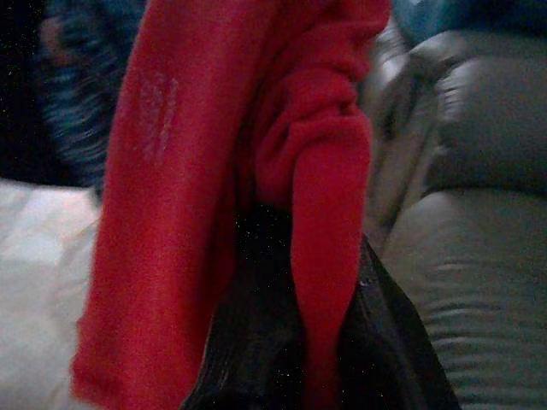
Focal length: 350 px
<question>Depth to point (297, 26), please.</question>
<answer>7.4 centimeters</answer>
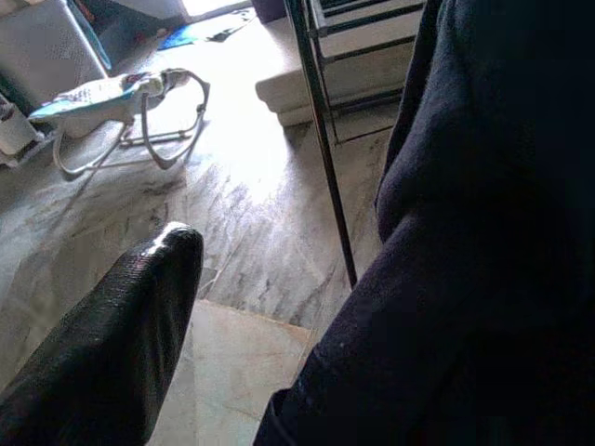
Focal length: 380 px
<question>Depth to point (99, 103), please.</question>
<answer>104.0 centimeters</answer>
